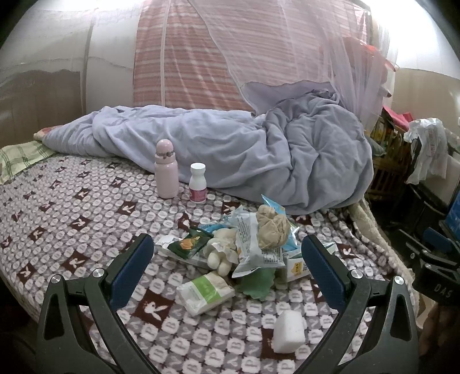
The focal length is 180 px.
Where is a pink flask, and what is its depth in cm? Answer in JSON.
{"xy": [166, 170], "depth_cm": 45.0}
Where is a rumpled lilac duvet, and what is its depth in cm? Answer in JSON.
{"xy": [258, 161], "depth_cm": 43.7}
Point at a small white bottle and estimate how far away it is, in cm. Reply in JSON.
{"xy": [197, 184], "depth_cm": 46.6}
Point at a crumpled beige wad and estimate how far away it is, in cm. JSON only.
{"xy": [271, 230], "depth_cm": 25.2}
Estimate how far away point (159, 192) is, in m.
0.487
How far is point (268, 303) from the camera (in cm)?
24.1
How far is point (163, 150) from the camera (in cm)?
42.9
